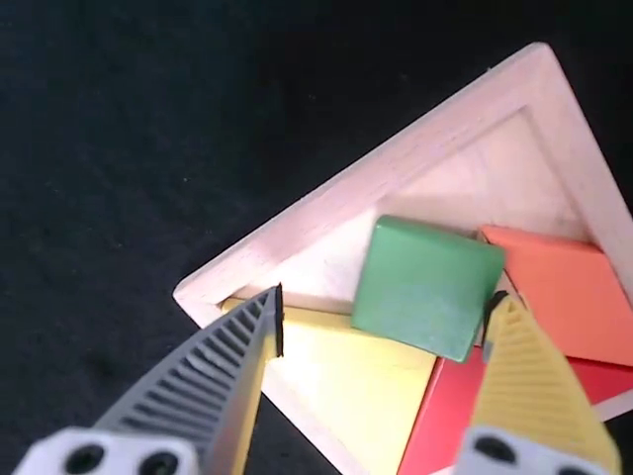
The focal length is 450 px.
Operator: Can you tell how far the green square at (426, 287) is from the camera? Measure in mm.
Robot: That's 133 mm.
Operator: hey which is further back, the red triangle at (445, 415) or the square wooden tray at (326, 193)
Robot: The red triangle is the farther one.
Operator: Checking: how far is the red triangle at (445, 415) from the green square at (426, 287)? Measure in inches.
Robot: That's roughly 2.1 in.
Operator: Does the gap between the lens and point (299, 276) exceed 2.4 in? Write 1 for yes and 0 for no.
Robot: 1
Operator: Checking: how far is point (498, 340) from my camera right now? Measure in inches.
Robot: The camera is 4.2 in from point (498, 340).
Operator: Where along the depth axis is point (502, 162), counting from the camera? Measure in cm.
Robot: That's 13.0 cm.
